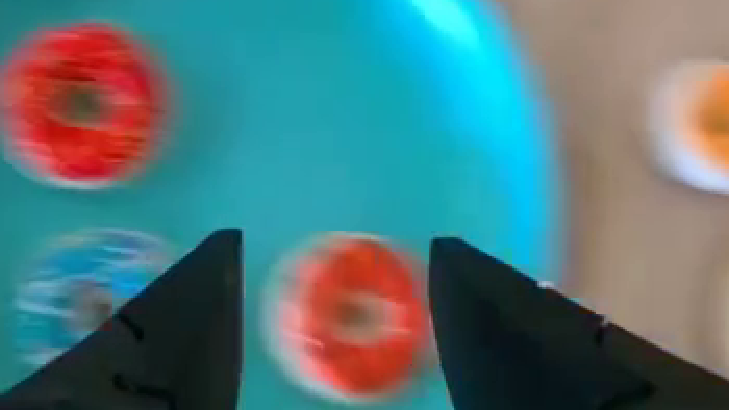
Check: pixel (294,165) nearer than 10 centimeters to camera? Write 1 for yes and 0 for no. 0
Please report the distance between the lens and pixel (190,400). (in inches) 2.5 inches
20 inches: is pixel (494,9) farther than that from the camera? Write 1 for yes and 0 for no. 0
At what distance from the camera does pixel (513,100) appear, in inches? 8.8 inches
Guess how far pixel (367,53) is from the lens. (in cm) 22.9 centimeters
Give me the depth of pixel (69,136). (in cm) 18.3 centimeters
